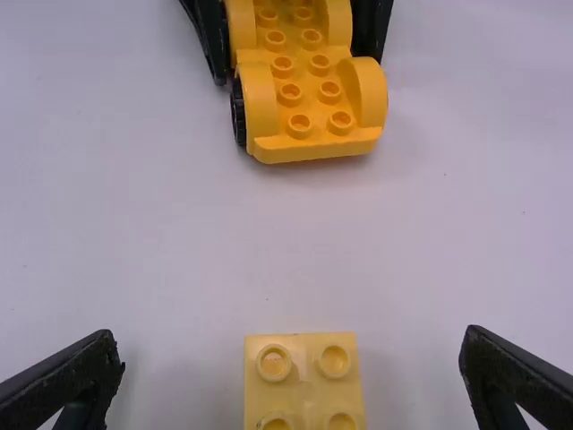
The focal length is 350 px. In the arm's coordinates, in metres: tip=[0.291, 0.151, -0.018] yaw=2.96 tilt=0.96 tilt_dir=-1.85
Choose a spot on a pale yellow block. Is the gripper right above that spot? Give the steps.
Pale yellow block: pixel (305, 381)
Going straight down, the gripper lands at: (289, 349)
Offset right in the image ≈ 0.004 m
Offset up in the image ≈ -0.008 m
Image right, in the arm's axes = (cos(yaw), sin(yaw)) = (cos(2.96), sin(2.96)) = (-0.984, 0.181)
Image up, in the arm's axes = (-sin(yaw), cos(yaw)) = (-0.181, -0.984)
Move = offset right × image right + offset up × image up = 0.004 × (-0.984, 0.181) + (-0.008) × (-0.181, -0.984) = (-0.002, 0.009) m
New position = tip + move = (0.291, 0.151) + (-0.002, 0.009) = (0.289, 0.160) m
Length of the move = √((-0.002)² + 0.009²) = 0.009 m
Lined up (within 0.02 m)? 0.009 < 0.02, so yes
